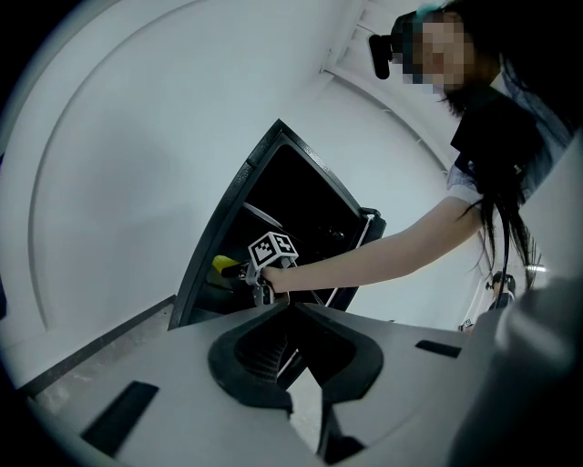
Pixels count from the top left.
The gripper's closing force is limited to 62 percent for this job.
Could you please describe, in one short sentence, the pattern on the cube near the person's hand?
The cube has black-and-white square marker patterns on its faces.
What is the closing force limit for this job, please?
62 percent
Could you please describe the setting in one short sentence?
It is an indoor space with plain white walls.
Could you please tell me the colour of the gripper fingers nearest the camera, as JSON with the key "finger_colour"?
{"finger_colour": "black"}
How far is point [395, 176] from me, looking through this camera?
107.3 cm.
